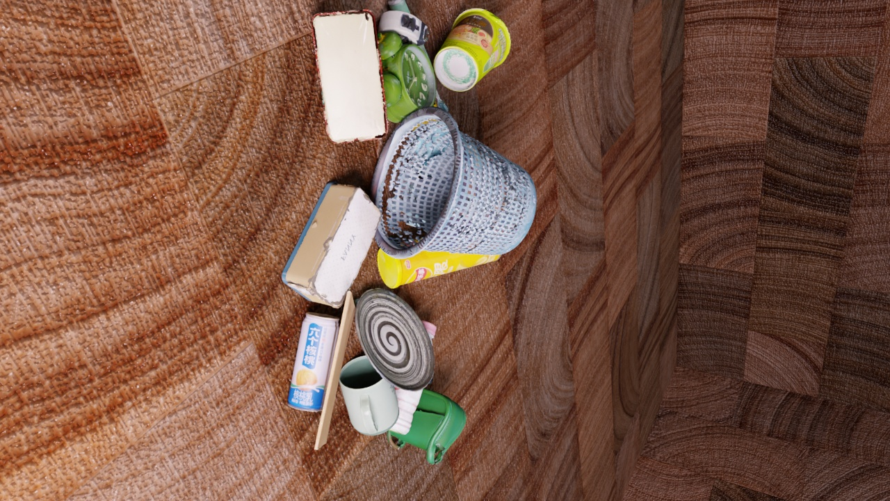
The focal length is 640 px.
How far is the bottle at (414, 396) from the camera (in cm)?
112.6
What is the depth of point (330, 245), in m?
0.891
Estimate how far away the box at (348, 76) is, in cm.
85.6
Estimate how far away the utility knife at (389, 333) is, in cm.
106.0
